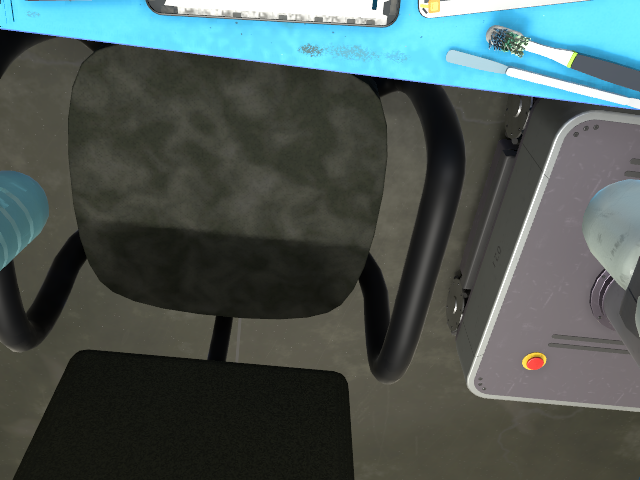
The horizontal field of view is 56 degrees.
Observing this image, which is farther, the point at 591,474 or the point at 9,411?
the point at 591,474

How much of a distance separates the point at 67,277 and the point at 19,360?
35.33 inches

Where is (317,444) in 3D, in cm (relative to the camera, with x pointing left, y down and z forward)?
(0.3, 24.5, 72.6)

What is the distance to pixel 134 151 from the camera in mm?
749

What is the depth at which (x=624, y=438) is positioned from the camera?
69.27 inches

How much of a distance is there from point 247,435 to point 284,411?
0.195ft

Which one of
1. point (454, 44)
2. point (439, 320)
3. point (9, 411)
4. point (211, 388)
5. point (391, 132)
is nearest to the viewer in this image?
point (454, 44)

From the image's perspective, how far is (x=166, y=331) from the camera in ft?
4.994

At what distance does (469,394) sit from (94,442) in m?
1.189

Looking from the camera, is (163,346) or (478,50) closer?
(478,50)

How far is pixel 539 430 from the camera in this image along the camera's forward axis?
1.737m

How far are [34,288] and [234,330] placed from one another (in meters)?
0.486

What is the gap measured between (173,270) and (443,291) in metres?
0.797

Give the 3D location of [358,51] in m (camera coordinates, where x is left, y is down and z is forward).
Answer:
(-0.025, -0.121, 0.389)

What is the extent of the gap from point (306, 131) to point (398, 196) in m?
0.611

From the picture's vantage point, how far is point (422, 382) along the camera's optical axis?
1628mm

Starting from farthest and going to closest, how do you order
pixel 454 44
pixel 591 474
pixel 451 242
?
pixel 591 474, pixel 451 242, pixel 454 44

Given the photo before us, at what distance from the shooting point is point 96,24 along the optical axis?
1.242 feet

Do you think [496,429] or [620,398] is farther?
[496,429]

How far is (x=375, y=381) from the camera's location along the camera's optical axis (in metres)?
1.624

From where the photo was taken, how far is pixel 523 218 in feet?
3.391

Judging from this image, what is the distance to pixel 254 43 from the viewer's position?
15.18 inches

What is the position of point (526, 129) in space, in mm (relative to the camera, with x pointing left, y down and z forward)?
(-364, -195, 1066)
